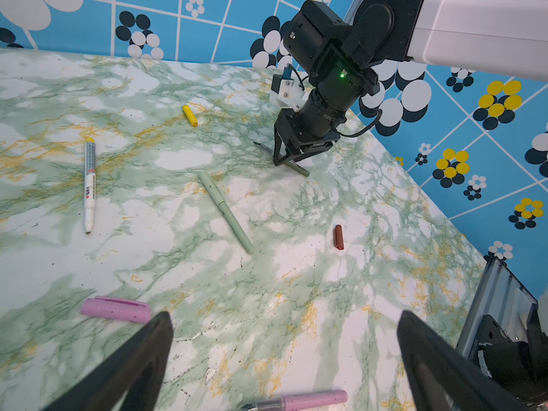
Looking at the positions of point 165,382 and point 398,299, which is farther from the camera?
point 398,299

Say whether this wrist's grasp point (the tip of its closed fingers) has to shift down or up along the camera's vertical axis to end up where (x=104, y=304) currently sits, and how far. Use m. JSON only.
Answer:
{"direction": "down", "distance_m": 0.041}

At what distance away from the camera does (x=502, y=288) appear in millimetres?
510

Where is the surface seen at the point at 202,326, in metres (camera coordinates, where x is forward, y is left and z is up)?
(0.259, 0.076, -0.121)

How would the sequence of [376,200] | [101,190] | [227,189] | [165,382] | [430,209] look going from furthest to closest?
[430,209] → [376,200] → [227,189] → [101,190] → [165,382]

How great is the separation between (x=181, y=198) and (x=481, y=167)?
0.688 meters

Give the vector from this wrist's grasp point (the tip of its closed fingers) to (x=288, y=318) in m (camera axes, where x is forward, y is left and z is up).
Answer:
(0.201, -0.015, -0.087)

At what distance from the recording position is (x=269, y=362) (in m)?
0.266

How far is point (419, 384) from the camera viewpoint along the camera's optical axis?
83mm

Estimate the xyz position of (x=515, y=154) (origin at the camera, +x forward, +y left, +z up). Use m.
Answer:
(0.496, -0.553, 0.109)

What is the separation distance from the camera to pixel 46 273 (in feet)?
0.768

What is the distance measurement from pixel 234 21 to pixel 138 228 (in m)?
0.487

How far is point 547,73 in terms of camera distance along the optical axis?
17.3cm

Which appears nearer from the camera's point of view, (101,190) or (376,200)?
(101,190)

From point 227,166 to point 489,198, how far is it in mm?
639

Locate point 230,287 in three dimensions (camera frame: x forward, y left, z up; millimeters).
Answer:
(291, 52, -93)

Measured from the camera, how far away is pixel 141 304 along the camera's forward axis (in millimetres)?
243

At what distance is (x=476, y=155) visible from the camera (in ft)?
1.800

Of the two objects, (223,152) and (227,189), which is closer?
(227,189)

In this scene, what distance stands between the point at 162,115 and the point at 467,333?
0.630 metres

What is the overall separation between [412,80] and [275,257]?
0.617 m

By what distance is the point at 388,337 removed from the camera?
0.337 m

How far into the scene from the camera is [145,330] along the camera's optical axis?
0.084 metres

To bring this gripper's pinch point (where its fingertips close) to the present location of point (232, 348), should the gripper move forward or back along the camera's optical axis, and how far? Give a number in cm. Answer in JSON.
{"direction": "forward", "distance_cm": 16.2}

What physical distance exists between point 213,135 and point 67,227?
0.237 m

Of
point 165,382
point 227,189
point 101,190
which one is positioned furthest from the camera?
point 227,189

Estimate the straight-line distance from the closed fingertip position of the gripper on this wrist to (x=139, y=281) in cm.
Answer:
22.0
